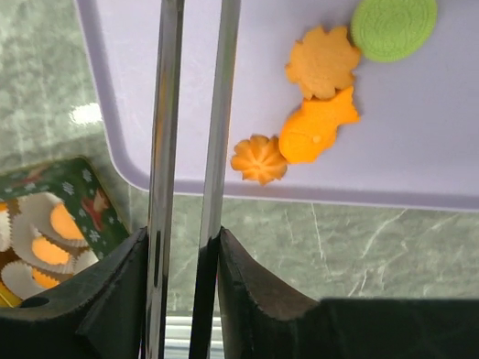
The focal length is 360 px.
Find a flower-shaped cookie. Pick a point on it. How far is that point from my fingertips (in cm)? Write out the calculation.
Where the fingertips would meet: at (183, 236), depth ≈ 14.9 cm
Flower-shaped cookie: at (323, 59), depth ≈ 21.8 cm
Ahead = object depth - fingertip depth = 21.8 - 14.9 = 6.9 cm
Right of the fingertips ≈ 8.3 cm
Down from the fingertips ≈ -9.9 cm
Total distance = √(ahead² + right² + down²) = √(6.9² + 8.3² + (-9.9)²) = 14.6 cm
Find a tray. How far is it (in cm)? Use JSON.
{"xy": [411, 154], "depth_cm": 25.4}
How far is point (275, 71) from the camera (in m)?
0.242
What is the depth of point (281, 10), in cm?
22.1
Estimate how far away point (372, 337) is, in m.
0.032
